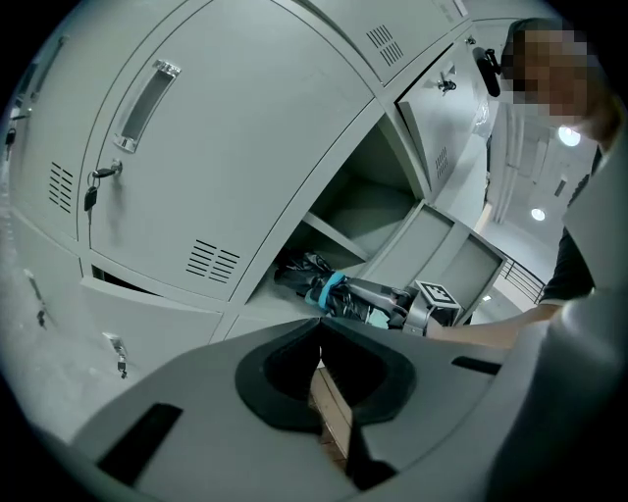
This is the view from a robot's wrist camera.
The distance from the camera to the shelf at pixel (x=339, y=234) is 33.2 cm.
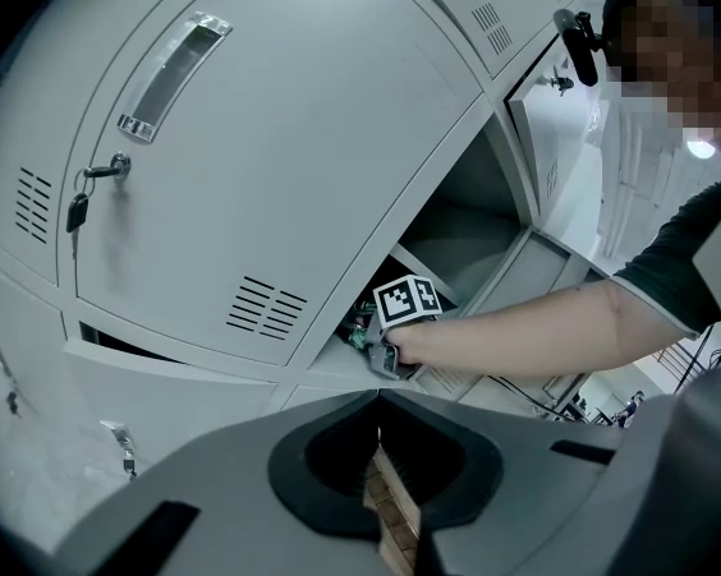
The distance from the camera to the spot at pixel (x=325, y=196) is 15.3 cm.
